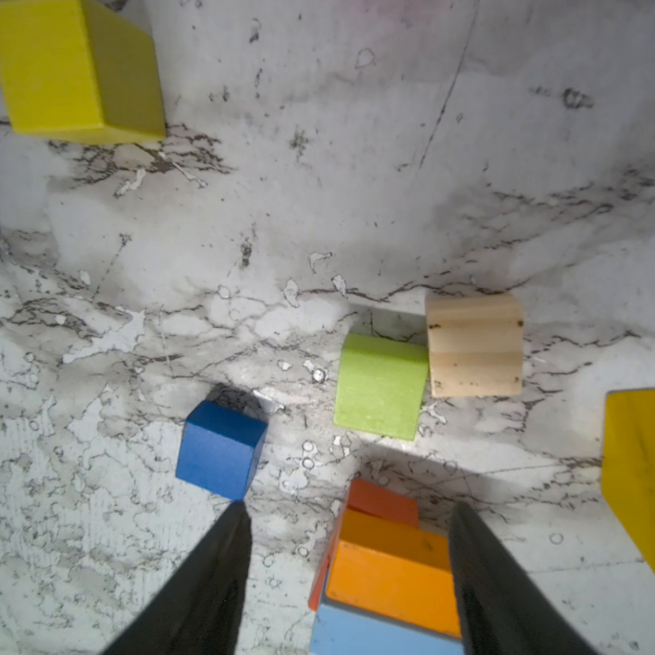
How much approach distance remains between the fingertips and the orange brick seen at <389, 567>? 1.8cm.
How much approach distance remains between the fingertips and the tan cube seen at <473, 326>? 4.1cm.
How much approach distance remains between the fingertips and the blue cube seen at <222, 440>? 4.6cm.
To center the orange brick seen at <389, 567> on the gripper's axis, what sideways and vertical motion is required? 1.5cm to the right / 4.8cm down.
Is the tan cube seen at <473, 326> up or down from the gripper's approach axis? Up.
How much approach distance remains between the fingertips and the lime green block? 4.1cm.
